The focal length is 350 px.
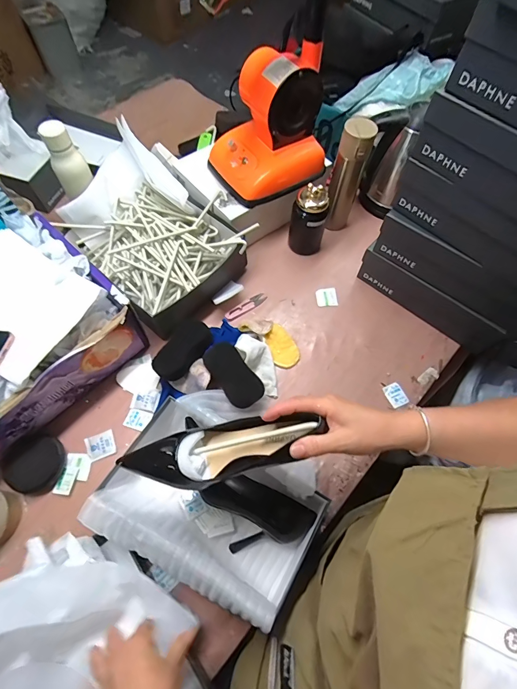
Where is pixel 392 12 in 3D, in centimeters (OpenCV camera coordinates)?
(33.8, -83.9, 88.6)

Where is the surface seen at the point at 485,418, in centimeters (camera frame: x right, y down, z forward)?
(24.2, 7.9, 37.4)

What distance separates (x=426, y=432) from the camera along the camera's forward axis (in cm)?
37.5

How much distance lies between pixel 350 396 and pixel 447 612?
1.535 feet

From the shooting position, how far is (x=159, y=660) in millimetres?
361

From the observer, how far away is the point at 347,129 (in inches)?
25.85

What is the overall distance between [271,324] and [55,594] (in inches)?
20.30

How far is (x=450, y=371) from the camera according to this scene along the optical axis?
0.73m

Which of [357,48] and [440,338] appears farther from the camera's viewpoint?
[357,48]

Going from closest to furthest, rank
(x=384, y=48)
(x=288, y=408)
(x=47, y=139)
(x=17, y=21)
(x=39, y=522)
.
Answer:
(x=288, y=408) → (x=39, y=522) → (x=47, y=139) → (x=384, y=48) → (x=17, y=21)

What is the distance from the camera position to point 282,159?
0.71 meters

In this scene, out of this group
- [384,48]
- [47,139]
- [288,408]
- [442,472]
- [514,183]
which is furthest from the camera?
[384,48]

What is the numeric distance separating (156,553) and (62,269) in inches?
18.35

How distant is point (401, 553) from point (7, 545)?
1.969ft

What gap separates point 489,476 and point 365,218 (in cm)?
74.8

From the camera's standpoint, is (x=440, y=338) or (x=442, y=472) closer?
(x=442, y=472)

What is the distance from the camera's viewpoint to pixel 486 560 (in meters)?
0.23

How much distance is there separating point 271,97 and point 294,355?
0.47m

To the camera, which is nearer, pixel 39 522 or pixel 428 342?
pixel 39 522

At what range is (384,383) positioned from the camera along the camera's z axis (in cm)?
68.2

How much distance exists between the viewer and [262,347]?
2.220ft

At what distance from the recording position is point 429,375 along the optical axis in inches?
27.08

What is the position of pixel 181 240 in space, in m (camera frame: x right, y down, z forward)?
(-0.157, -0.211, 0.713)
